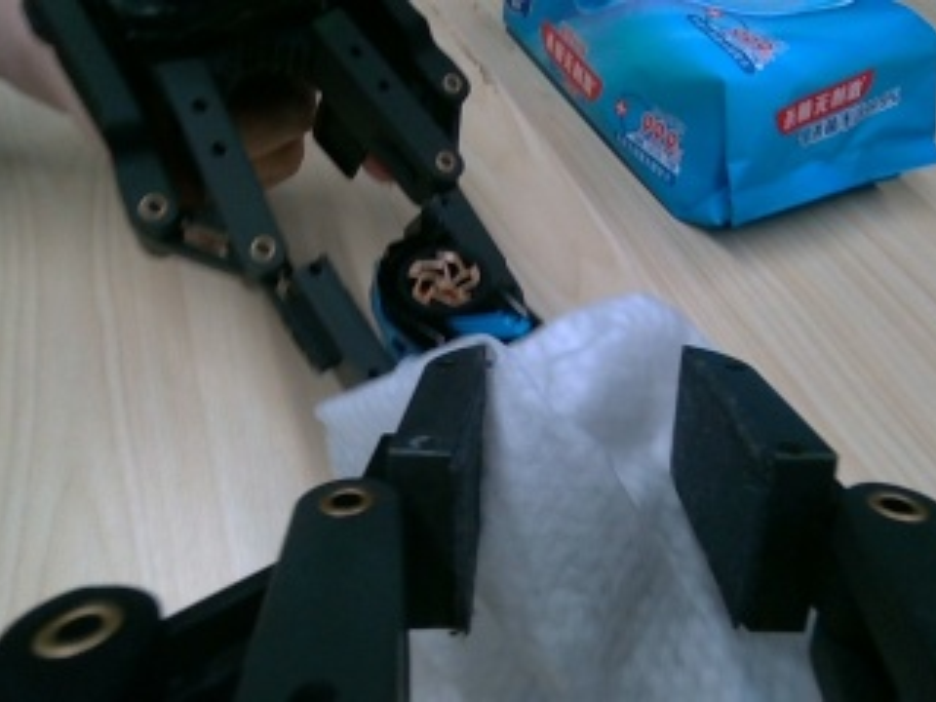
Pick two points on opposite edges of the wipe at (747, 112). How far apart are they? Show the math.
True span ≈ 14.7 cm
Edges: (580, 112), (934, 112)
Span in the image = 934 - 580 = 354 px
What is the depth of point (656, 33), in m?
0.241
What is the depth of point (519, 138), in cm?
29.4
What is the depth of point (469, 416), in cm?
7.8
